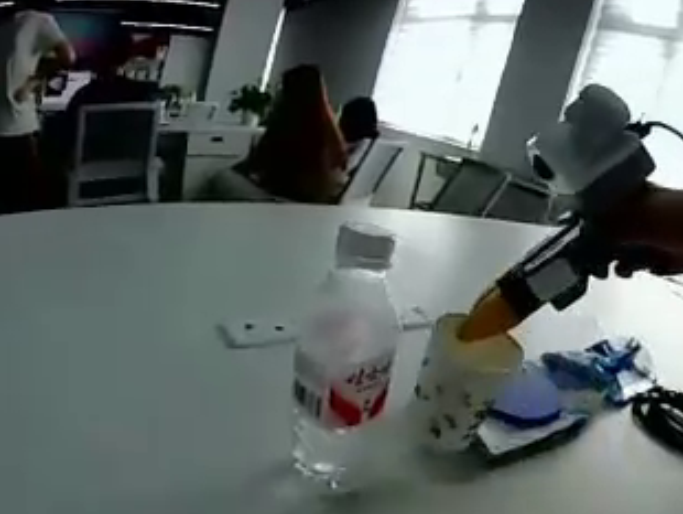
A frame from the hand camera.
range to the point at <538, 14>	2.850 m
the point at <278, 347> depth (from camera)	0.473 m
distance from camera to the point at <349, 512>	0.273 m
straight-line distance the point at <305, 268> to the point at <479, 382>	0.455 m
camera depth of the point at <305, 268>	0.708 m
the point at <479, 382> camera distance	0.281 m
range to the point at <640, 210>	0.257 m
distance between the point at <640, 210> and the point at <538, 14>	3.337 m
